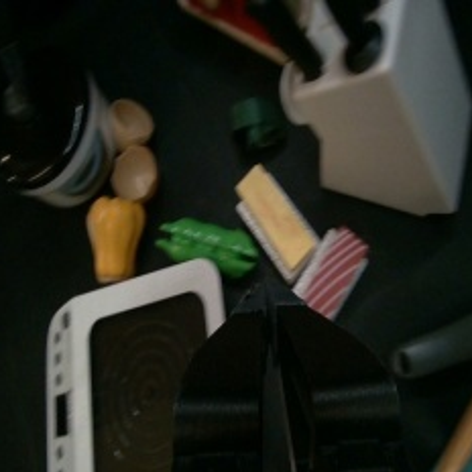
The scene depth at the knife block at x=393, y=133 is 20.6 cm.
The camera sees the yellow pepper at a depth of 28.3 cm.
The physical width of the yellow pepper comes out to 4.1 cm.
From the yellow pepper at x=114, y=226 to the green pea pod at x=234, y=253 it is 10.9 cm.
